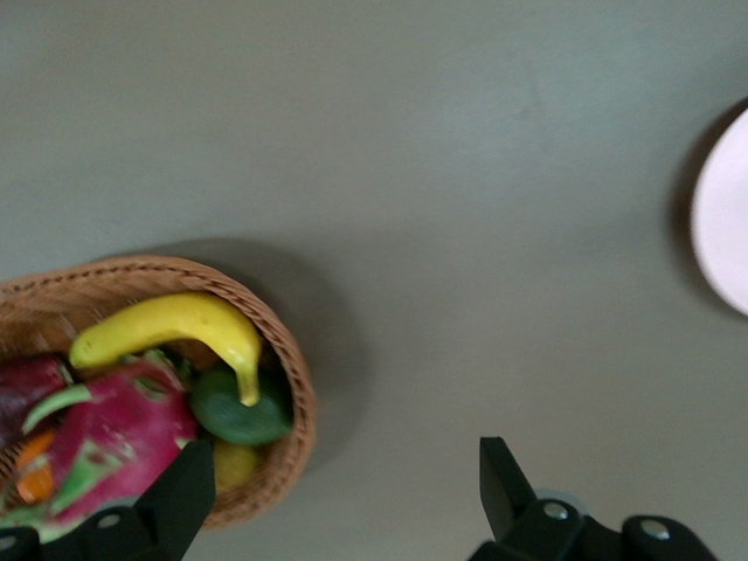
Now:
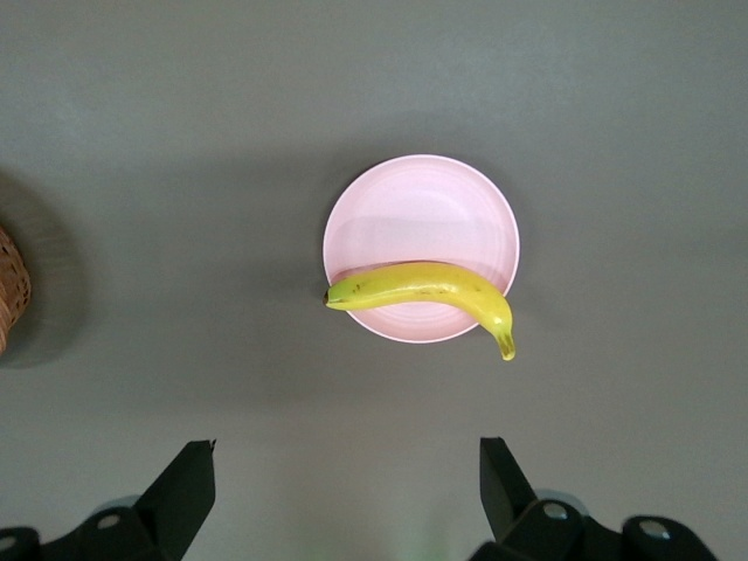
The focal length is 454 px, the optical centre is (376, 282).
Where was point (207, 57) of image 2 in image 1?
[498, 34]
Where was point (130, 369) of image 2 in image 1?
[427, 450]
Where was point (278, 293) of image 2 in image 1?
[614, 305]
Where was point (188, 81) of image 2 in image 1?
[478, 68]
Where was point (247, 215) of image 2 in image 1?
[565, 214]
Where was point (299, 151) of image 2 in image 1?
[625, 116]
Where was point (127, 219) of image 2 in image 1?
[414, 257]
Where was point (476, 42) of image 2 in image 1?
out of view
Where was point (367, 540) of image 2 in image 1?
out of view
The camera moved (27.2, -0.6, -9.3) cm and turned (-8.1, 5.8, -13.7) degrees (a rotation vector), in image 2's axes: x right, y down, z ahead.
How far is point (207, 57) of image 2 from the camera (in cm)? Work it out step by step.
In image 1: (498, 34)
Lens distortion: small
Corrected for the turn = (498, 34) rotated by (8.1, -5.8, 13.7) degrees = (524, -13)
Disparity in x = 524 - 207 = 317 px
Pixels from centre = 524 - 376 = 148 px
Depth = (focal length * move right - pixels from centre * move ahead) / disparity = (454 * 27.2 - 148 * (-9.3)) / 317 = (12348.8 - (-1376.4)) / 317 = 13725.2 / 317 = 43.3 cm
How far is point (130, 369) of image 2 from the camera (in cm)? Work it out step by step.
In image 1: (427, 450)
Lens distortion: small
Corrected for the turn = (427, 450) rotated by (8.1, -5.8, 13.7) degrees = (348, 382)
Disparity in x = 348 - 130 = 218 px
Pixels from centre = 348 - 376 = -28 px
Depth = (focal length * move right - pixels from centre * move ahead) / disparity = (454 * 27.2 - (-28) * (-9.3)) / 218 = (12348.8 - 260.4) / 218 = 12088.4 / 218 = 55.5 cm
